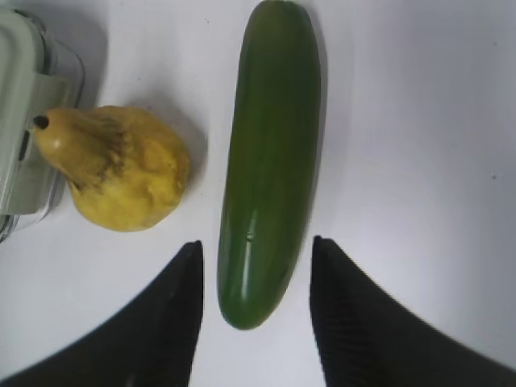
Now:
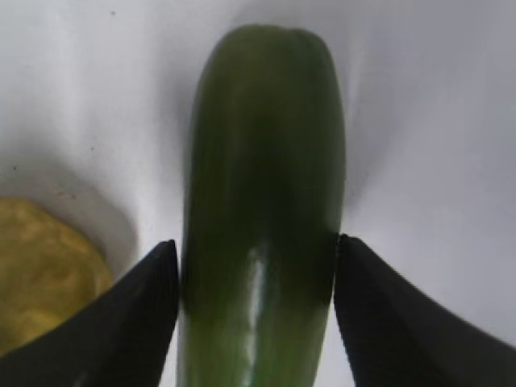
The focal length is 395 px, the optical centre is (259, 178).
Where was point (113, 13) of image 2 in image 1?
[207, 27]
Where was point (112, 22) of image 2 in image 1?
[206, 31]
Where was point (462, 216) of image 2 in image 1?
[389, 113]
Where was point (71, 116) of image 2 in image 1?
[182, 78]
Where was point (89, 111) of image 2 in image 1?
[191, 75]
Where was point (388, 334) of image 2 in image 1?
on the gripper
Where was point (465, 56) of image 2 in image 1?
[373, 23]
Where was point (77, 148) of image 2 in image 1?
[183, 95]
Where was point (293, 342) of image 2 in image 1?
[277, 152]
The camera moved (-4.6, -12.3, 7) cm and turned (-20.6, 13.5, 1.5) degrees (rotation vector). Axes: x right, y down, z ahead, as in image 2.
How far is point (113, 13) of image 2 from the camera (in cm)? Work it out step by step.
Same point in image 1: (207, 27)
Lens distortion: small
Without the rotation = (207, 27) rotated by (20.6, -13.5, -1.5) degrees = (71, -190)
Disparity in y = -190 − 13 = -203 px
Pixels from centre = -190 − 178 = -368 px
Depth = (focal length × move down − pixels from centre × move ahead) ÷ disparity = (395 × (-12.3) − (-368) × 7) ÷ (-203) = (-4858.5 − (-2576)) ÷ (-203) = -2282.5 ÷ (-203) = 11.2 cm
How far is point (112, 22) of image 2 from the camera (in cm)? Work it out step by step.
Same point in image 1: (206, 31)
Lens distortion: small
Without the rotation = (206, 31) rotated by (20.6, -13.5, -1.5) degrees = (70, -184)
Disparity in y = -184 − 22 = -206 px
Pixels from centre = -184 − 178 = -362 px
Depth = (focal length × move down − pixels from centre × move ahead) ÷ disparity = (395 × (-12.3) − (-362) × 7) ÷ (-206) = (-4858.5 − (-2534)) ÷ (-206) = -2324.5 ÷ (-206) = 11.3 cm
